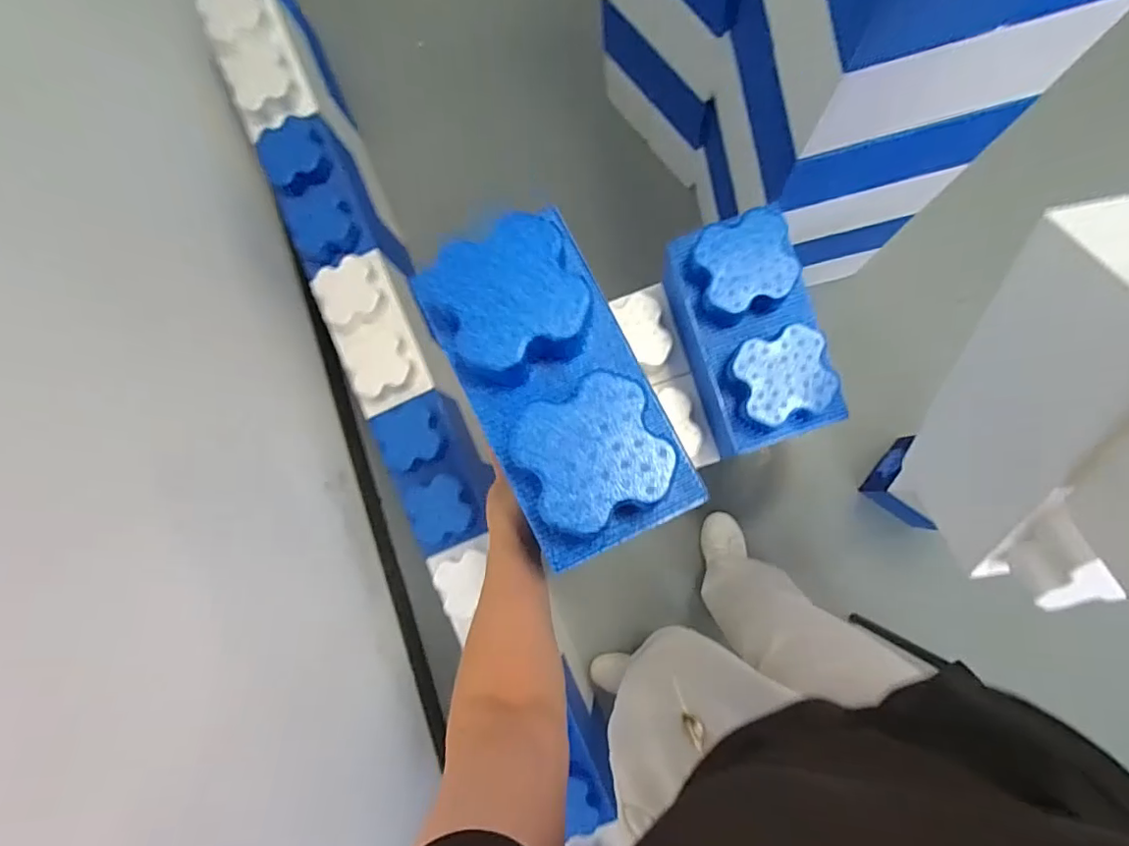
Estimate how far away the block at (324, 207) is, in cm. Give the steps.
Endpoints: (261, 134), (411, 273)
Physical size ≈ 43.3 cm
Size in pixels = sqrt((411 - 261)^2 + (273 - 134)^2) = 205 px
Focal length ≈ 570 px
Distance from the camera = focal length * physical size / size in pixels = 570 * 43.3 / 205 = 120.4 cm
